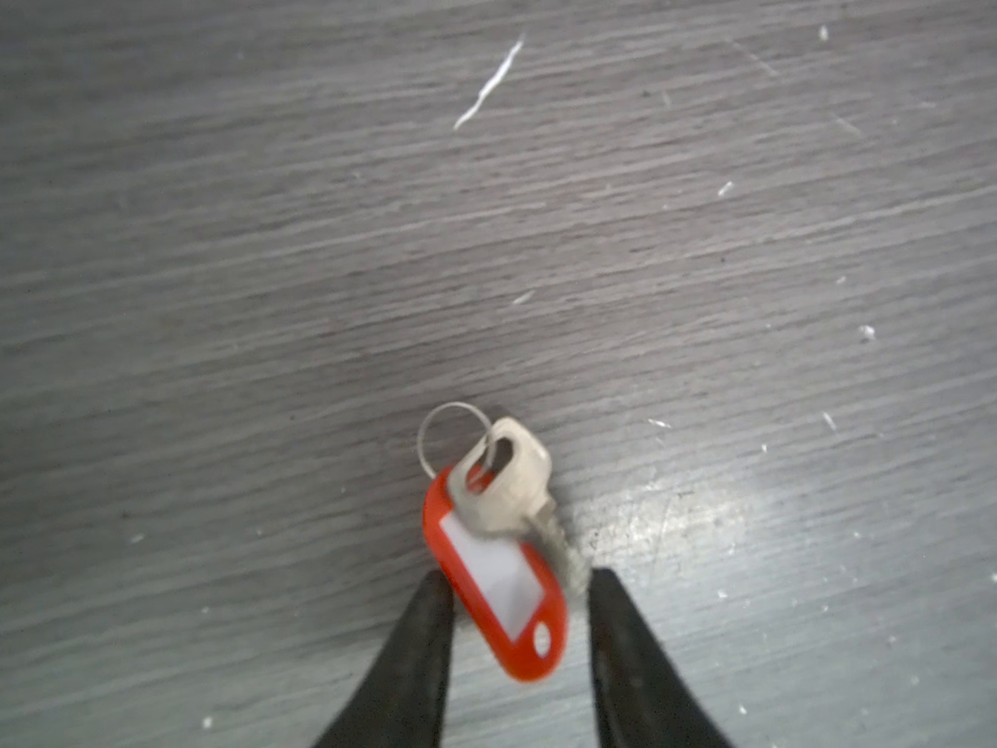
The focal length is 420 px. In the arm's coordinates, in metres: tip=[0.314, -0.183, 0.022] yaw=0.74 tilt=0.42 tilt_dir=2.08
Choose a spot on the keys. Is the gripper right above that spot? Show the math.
Keys: at (505, 493)
Spot straight below the gripper: (512, 598)
Offset right in the picture ~ -0.001 m
Offset up in the picture ~ 0.021 m
Picture right, in the arm's axes = (cos(yaw), sin(yaw)) = (cos(0.74), sin(0.74)) = (0.738, 0.674)
Picture up, in the arm's axes = (-sin(yaw), cos(yaw)) = (-0.674, 0.738)
Move = offset right * picture right + offset up * picture up = -0.001 * (0.738, 0.674) + 0.021 * (-0.674, 0.738) = (-0.015, 0.015) m
Goal = tip + move = (0.314, -0.183) + (-0.015, 0.015) = (0.299, -0.168) m
Length of the move = sqrt((-0.015)**2 + 0.015**2) = 0.021 m
Lined up (within 0.02 m)? 0.021 >= 0.02, so no
